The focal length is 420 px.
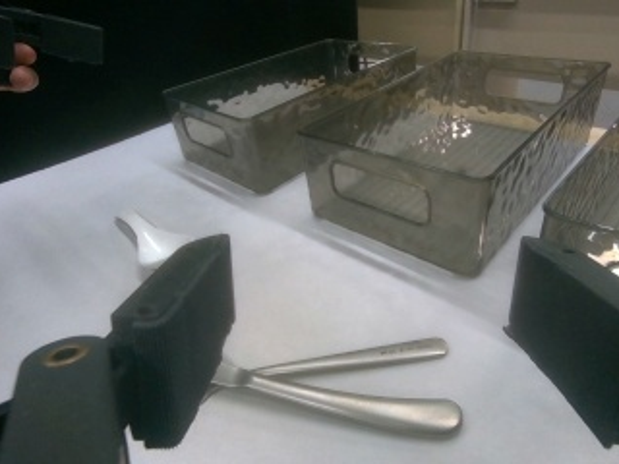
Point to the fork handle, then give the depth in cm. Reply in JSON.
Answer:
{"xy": [380, 354], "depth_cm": 23.5}

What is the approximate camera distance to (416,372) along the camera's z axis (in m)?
0.22

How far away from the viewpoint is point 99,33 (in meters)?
0.30

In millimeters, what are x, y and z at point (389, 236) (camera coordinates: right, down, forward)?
(59, 4, 306)

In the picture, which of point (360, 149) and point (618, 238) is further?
point (360, 149)

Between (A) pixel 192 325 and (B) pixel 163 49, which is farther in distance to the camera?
(B) pixel 163 49

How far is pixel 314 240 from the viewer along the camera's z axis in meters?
0.33

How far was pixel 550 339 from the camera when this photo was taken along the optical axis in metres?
0.08

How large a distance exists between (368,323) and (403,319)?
2.1cm

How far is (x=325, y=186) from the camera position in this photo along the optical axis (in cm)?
32.9

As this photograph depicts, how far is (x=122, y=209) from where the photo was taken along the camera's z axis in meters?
0.41

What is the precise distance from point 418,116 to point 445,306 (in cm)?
24.9

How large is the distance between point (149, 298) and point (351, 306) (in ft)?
0.69

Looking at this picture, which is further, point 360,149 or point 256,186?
point 256,186

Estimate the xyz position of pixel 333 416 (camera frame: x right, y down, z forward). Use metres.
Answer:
(0.012, 0.093, 0.211)

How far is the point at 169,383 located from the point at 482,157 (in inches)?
15.72

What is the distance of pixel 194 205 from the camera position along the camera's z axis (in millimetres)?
402

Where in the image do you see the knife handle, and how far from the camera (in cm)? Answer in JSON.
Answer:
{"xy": [360, 410], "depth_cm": 20.7}

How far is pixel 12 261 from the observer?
0.36m
